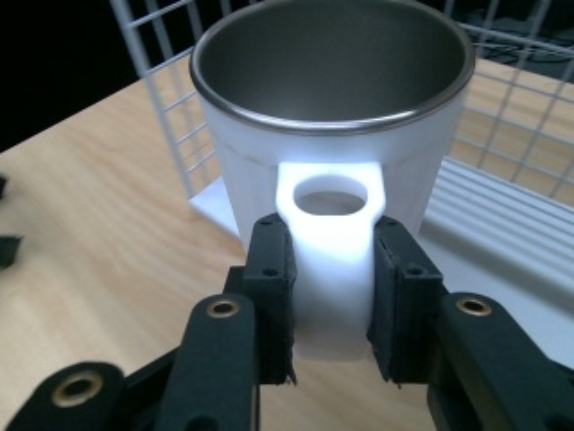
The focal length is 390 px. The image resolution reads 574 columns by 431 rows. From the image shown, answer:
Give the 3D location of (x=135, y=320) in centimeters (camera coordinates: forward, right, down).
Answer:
(24.8, -9.6, 6.7)

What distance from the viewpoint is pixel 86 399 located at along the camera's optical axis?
0.05 metres

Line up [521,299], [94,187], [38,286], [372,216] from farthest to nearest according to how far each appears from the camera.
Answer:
[94,187] → [38,286] → [521,299] → [372,216]

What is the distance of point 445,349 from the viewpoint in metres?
0.07

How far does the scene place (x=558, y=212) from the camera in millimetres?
254

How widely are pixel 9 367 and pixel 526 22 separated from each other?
2313 millimetres

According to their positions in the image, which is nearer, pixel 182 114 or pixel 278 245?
pixel 278 245

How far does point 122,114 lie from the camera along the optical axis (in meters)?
0.41

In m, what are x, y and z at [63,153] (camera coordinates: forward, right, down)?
(0.370, -0.211, -0.059)

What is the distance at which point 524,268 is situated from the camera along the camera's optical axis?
231mm

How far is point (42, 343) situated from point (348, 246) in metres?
0.24

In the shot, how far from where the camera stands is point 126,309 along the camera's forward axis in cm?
25.4

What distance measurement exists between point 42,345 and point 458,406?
0.26 metres

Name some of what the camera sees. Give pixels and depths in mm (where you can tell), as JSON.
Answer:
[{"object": "white mug", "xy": [330, 135], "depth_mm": 93}, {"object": "white wire rack", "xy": [562, 117]}]

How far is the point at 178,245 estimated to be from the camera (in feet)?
0.94

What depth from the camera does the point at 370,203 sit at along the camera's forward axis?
0.292 feet

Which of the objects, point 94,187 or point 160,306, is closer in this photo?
point 160,306

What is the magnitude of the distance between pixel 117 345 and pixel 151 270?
0.06 meters
